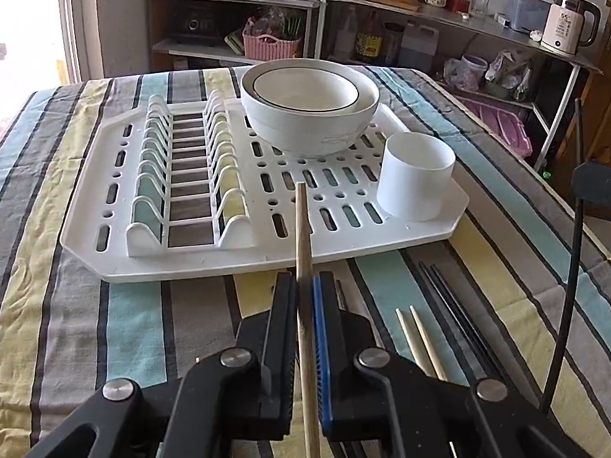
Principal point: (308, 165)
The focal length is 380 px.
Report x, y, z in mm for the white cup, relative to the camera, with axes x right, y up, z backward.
(95, 11, -323)
